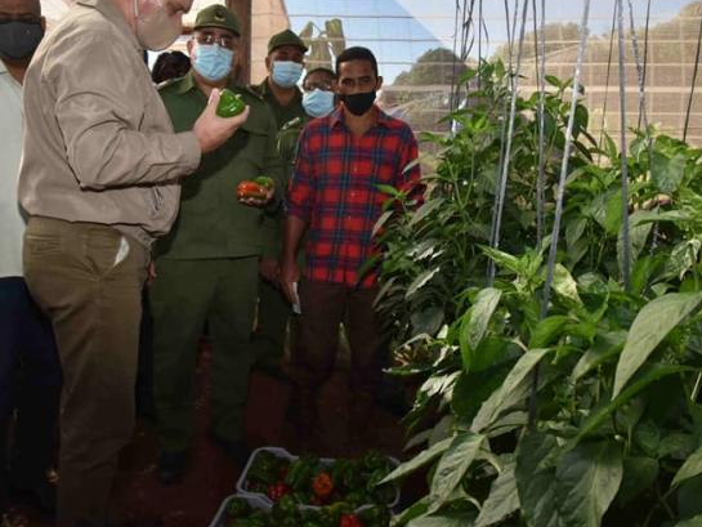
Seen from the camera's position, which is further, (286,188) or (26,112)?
(286,188)

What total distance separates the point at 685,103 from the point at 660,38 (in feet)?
2.01

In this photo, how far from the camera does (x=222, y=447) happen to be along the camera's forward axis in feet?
12.9

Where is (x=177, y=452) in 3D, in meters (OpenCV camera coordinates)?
(-0.80, 0.87, 3.73)

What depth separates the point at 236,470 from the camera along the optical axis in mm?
3847

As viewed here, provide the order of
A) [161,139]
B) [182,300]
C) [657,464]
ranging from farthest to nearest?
1. [182,300]
2. [161,139]
3. [657,464]

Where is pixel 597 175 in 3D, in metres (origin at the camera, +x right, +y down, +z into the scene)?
(0.64, -0.23, 2.09)

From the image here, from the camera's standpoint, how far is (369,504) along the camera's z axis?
3.06 m

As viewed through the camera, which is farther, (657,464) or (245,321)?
(245,321)

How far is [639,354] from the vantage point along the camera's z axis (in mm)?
995

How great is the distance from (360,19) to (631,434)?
5640 mm

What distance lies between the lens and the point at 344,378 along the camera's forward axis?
530 cm

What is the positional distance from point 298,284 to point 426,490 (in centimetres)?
127

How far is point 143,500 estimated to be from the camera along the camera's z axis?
140 inches

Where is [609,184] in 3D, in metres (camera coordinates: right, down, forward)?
(0.69, -0.21, 2.15)

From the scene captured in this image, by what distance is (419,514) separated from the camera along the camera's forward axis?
5.11 ft

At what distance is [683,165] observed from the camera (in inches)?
62.6

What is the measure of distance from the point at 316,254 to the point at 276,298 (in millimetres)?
683

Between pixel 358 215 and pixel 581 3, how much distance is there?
324cm

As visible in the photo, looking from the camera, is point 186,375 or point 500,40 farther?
point 500,40

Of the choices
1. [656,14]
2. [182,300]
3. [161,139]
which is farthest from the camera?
[656,14]

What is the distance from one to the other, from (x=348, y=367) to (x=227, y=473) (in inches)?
70.9

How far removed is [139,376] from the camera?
4.51 metres
